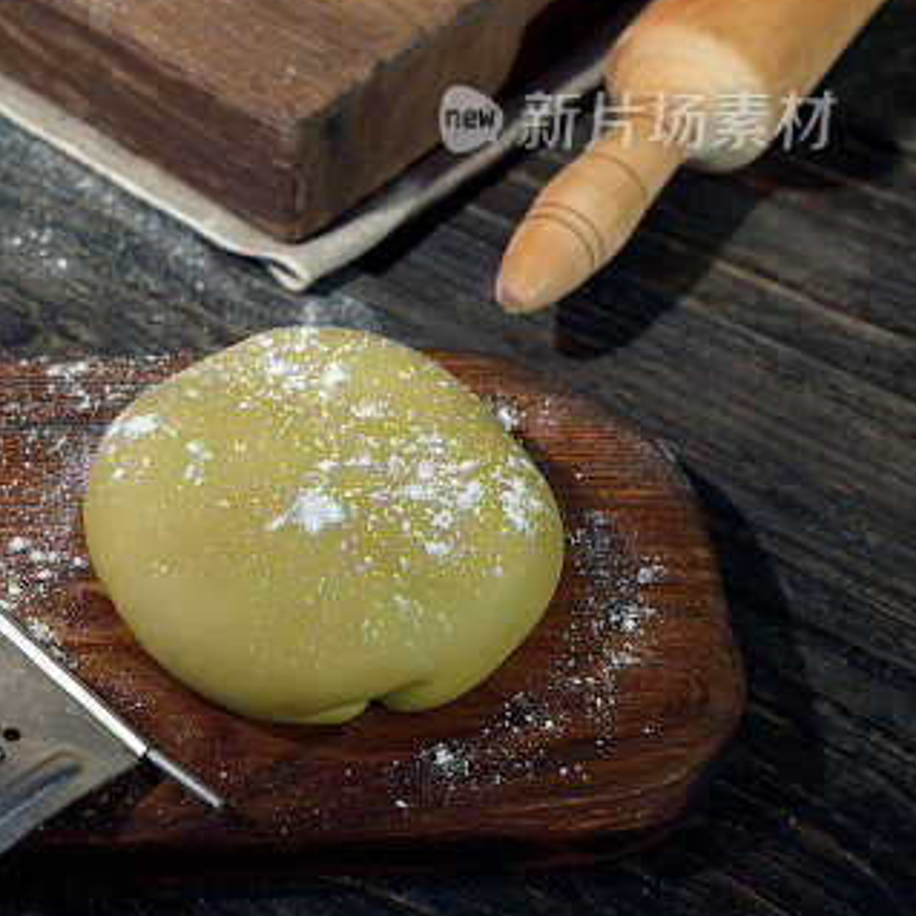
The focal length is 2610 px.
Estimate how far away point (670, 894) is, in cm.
60.8
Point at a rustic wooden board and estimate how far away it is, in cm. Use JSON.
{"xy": [24, 547], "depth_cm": 64.8}
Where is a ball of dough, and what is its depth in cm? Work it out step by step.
Pixel: (320, 529)
Opposite edges: (84, 495), (561, 564)
Span in pixels = √((561 − 84)² + (564 − 495)²) = 482 px
True span ≈ 11.1 cm
Depth = focal length × true span ÷ span in pixels = 2610 × 11.1 ÷ 482 = 60.1 cm
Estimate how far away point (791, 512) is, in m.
0.692
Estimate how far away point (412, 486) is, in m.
0.604
